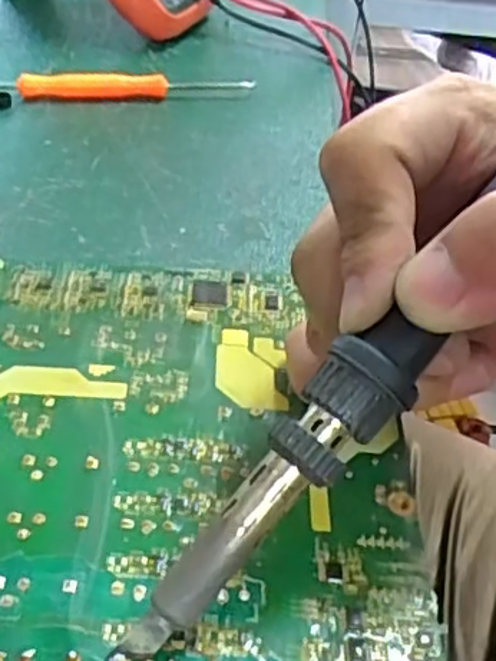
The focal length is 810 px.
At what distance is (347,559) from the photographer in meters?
0.206

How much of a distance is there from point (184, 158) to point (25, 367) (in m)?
0.191

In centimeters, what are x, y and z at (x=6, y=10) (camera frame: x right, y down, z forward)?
(-15.3, -20.2, 52.1)

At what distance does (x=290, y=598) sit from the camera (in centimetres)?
19.7

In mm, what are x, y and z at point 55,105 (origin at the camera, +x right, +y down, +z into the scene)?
(-102, -119, 434)

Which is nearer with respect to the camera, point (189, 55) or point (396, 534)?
point (396, 534)

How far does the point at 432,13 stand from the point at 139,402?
57.7 centimetres

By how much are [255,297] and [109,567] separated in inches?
4.47

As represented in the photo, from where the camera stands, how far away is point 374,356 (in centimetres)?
18.0

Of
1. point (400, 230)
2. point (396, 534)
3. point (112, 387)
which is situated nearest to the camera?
point (400, 230)

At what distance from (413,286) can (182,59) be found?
1.161 feet

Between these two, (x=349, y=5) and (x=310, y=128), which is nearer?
(x=310, y=128)

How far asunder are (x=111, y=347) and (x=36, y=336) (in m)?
0.024

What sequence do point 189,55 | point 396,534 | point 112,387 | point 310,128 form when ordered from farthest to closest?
1. point 189,55
2. point 310,128
3. point 112,387
4. point 396,534

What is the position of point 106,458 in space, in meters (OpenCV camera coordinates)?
(-0.039, 0.036, 0.224)

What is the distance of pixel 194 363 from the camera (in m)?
0.254

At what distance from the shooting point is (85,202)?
1.223 ft

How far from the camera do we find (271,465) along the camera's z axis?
0.599 feet

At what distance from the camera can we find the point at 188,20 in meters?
0.502

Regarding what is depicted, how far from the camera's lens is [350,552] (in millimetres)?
208

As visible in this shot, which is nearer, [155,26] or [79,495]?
[79,495]

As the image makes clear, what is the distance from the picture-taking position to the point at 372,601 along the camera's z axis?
0.650 feet

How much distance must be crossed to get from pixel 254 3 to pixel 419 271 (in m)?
0.386
